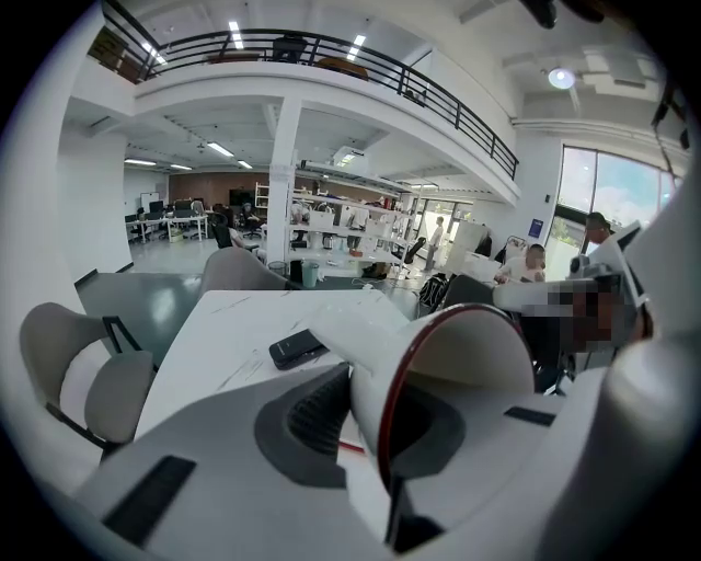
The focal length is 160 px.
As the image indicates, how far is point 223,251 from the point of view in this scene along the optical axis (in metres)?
0.728

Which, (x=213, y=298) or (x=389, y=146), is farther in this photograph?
(x=389, y=146)

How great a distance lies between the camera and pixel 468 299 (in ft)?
3.616

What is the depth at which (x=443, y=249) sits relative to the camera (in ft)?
16.721

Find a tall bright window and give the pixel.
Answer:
(604, 185)

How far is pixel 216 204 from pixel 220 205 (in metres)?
0.292

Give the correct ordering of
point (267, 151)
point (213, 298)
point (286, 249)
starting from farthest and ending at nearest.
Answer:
point (267, 151) > point (286, 249) > point (213, 298)

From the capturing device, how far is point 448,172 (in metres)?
3.042

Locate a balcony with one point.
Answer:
[328,55]

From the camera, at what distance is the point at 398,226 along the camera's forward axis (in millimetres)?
2636

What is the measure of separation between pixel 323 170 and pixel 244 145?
3.322m

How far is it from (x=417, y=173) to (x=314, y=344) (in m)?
5.008

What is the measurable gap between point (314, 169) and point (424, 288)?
231.8 cm

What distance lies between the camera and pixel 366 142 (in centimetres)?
280.2

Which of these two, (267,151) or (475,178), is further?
(267,151)

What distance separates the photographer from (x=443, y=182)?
394.3 centimetres

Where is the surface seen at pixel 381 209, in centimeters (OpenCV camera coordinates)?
(45.5, -105.0, 228.0)

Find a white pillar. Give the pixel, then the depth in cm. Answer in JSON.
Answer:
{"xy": [284, 176], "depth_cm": 169.6}

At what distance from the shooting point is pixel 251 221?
188.31 inches

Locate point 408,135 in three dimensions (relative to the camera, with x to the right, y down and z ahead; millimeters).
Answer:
(829, -2116, 1849)
